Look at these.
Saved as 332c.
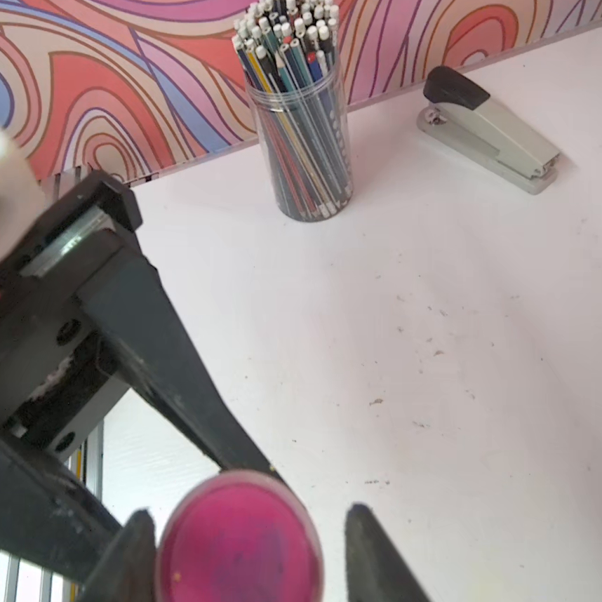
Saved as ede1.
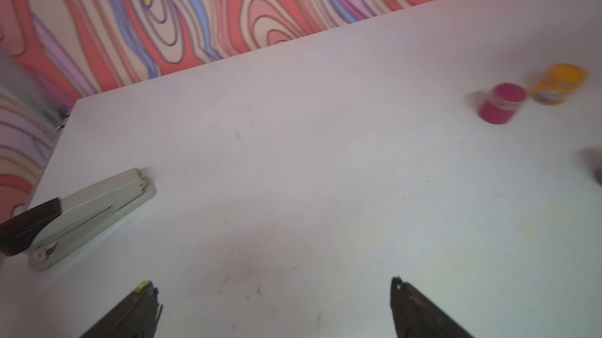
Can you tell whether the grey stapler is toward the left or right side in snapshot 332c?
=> right
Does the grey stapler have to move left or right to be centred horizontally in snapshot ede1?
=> right
